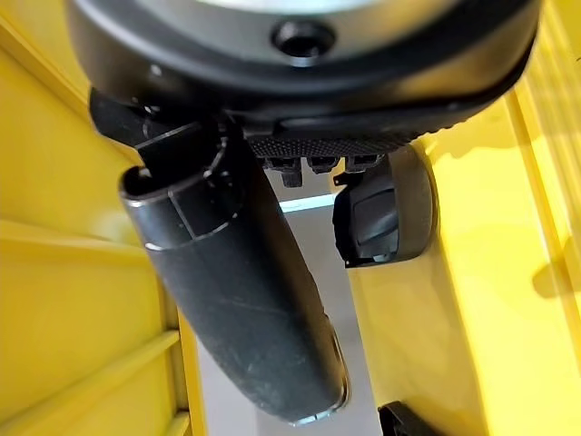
> Camera-to-point at (232, 363) range in centimeters? A rough figure will do.
approximately 8 cm
> Say how far the point at (525, 114) is from the point at (341, 150). [centimeters] A rough figure will do.
approximately 19 cm
> For the log: distance between the point at (232, 363) and the point at (349, 109) in centimeters? A rough figure will do.
approximately 7 cm
